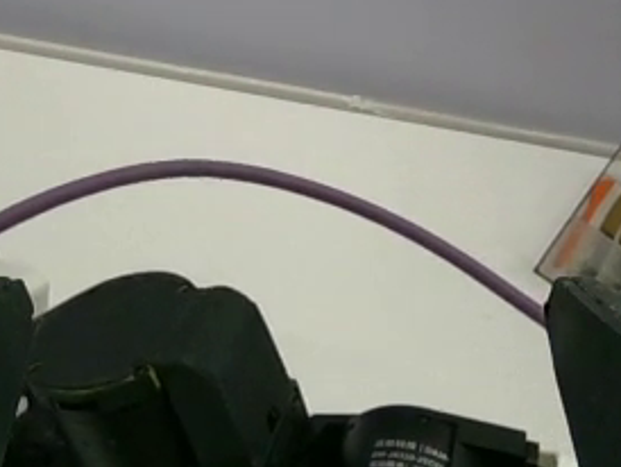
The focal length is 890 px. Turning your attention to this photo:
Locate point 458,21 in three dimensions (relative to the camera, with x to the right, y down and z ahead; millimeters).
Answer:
(142, -203, 838)

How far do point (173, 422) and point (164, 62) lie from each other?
602 millimetres

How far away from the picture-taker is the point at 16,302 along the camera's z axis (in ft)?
0.473

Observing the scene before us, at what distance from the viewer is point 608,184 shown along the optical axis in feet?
2.914

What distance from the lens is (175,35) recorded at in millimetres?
800

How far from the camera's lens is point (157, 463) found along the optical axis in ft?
0.863

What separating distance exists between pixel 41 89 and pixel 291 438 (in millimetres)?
495

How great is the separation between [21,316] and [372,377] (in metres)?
0.470

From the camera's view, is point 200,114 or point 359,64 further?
point 359,64

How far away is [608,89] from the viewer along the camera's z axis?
93.3cm

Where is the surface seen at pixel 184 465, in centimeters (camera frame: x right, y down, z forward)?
(-3.7, 6.9, 26.6)

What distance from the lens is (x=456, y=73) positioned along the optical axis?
88.5cm

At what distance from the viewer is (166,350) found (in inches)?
9.96

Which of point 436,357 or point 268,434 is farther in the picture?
point 436,357

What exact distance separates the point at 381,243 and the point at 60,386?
0.475 m

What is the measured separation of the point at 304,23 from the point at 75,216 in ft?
1.024

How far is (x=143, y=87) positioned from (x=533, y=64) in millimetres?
398

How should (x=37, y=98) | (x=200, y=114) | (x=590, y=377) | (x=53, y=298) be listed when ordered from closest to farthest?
1. (x=590, y=377)
2. (x=53, y=298)
3. (x=37, y=98)
4. (x=200, y=114)

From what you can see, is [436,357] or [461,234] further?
[461,234]

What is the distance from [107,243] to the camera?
0.607 meters

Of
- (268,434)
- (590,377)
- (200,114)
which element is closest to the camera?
(590,377)

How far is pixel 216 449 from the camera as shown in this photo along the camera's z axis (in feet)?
0.854

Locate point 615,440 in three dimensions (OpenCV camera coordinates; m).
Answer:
(0.040, 0.027, 0.118)
